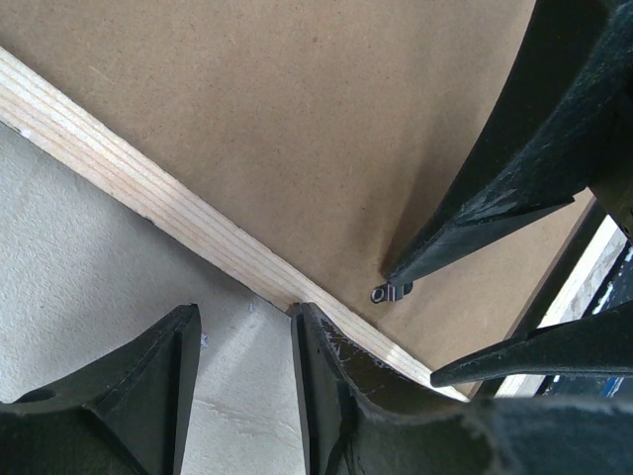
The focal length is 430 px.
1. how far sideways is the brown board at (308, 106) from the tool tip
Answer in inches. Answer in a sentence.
The lateral shift required before the jaws line up with the brown board at (308, 106) is 0.8 inches to the right.
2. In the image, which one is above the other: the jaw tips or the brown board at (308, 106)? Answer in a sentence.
The brown board at (308, 106) appears above the jaw tips in the image.
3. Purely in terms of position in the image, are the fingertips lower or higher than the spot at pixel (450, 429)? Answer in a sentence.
The fingertips are higher in the image.
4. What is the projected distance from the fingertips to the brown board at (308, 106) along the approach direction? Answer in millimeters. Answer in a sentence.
Along the tool axis, the brown board at (308, 106) sits beyond the tool tip by 51 millimeters.
